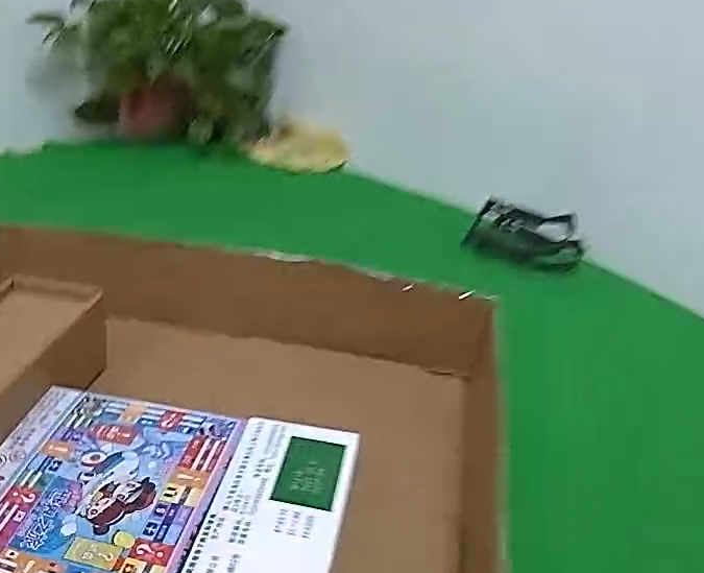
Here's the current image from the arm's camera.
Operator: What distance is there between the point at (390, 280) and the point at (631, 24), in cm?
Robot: Approx. 57.9 cm
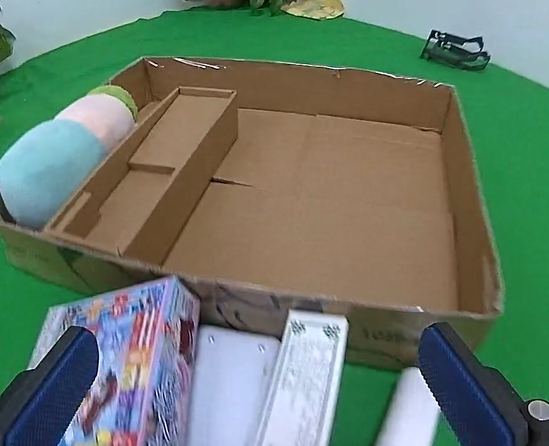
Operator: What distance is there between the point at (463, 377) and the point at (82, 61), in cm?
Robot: Approx. 99.1 cm
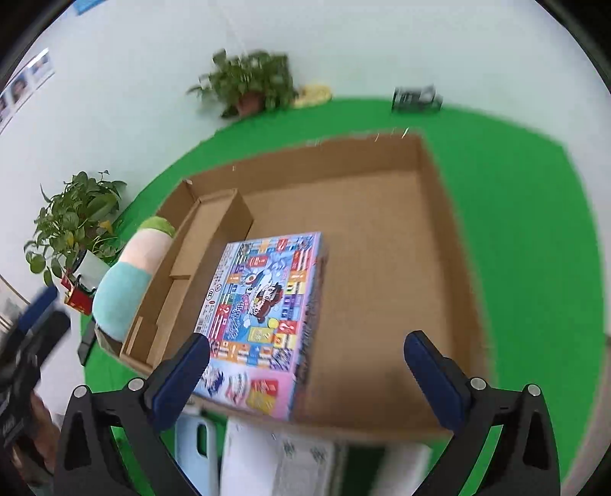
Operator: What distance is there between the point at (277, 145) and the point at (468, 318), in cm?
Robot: Approx. 56.4 cm
